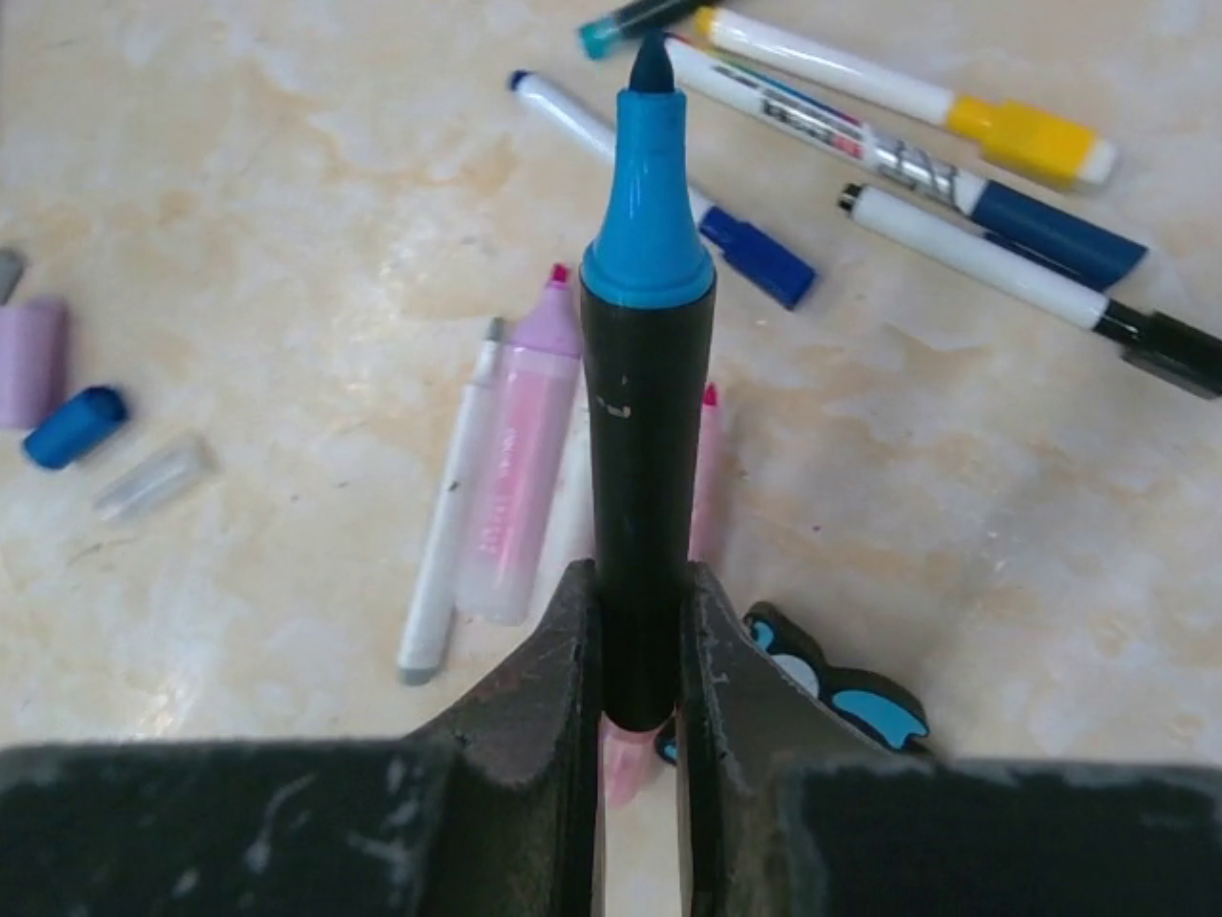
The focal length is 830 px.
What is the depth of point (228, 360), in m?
0.267
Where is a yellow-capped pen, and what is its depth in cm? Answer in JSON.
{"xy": [1039, 144], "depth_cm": 20.1}
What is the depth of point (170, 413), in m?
0.273
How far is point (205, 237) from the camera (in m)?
0.268
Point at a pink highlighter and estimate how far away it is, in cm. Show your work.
Pixel: (512, 501)
Endpoints: (488, 619), (560, 263)
Apparent size = sqrt((560 - 488)^2 + (619 - 263)^2) = 363 px
Physical size: about 10.3 cm
Distance = focal length * physical size / apparent size = 830 * 10.3 / 363 = 23.6 cm
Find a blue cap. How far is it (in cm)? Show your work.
Pixel: (764, 262)
Endpoints: (705, 217), (804, 291)
Apparent size = sqrt((804 - 705)^2 + (291 - 217)^2) = 124 px
Physical size: about 3.4 cm
Distance = focal length * physical size / apparent size = 830 * 3.4 / 124 = 22.8 cm
